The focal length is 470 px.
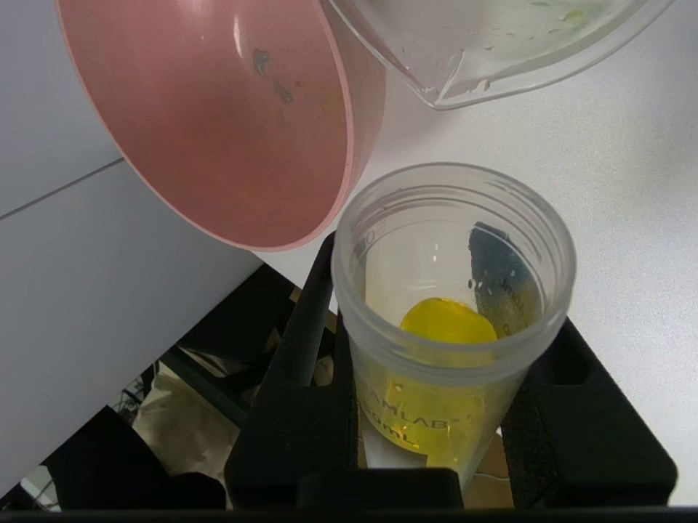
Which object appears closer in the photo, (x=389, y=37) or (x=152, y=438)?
(x=389, y=37)

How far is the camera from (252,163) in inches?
10.22

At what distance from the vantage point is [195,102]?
0.831 ft

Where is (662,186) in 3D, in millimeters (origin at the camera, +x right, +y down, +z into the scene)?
(133, -32, 189)

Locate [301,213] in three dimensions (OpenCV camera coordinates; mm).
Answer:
(-23, -23, 229)

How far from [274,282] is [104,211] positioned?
448 millimetres

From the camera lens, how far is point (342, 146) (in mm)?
241

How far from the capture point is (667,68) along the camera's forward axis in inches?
6.51

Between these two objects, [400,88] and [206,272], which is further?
[206,272]

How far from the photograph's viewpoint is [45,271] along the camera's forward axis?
1.266 feet

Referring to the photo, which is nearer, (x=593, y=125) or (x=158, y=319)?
(x=593, y=125)

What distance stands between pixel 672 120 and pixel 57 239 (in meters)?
0.408

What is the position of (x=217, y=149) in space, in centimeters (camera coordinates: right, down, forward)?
(-7.1, -6.1, 25.8)

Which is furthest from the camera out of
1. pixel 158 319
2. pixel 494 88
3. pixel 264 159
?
pixel 158 319

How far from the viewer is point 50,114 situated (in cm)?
30.9

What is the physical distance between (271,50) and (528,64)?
0.579ft

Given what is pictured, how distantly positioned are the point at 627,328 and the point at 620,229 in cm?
6.1

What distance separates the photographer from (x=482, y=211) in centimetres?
10.0

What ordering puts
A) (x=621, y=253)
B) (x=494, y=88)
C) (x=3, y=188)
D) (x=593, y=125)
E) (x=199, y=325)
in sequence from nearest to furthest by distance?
(x=494, y=88) → (x=593, y=125) → (x=621, y=253) → (x=3, y=188) → (x=199, y=325)

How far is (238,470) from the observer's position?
0.219 feet

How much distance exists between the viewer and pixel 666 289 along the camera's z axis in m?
0.212

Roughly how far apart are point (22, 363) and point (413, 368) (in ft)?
1.534

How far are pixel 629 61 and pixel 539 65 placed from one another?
0.111 metres
